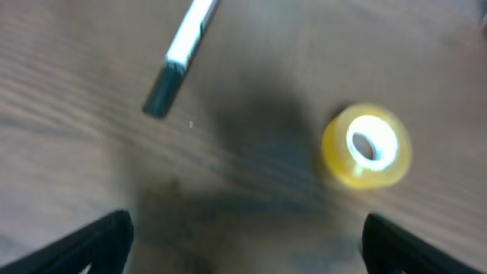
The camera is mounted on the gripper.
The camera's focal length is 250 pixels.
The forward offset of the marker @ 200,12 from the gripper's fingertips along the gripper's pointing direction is 13.8 cm.
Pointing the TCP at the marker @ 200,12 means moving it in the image up.
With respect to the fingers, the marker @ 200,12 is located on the left.
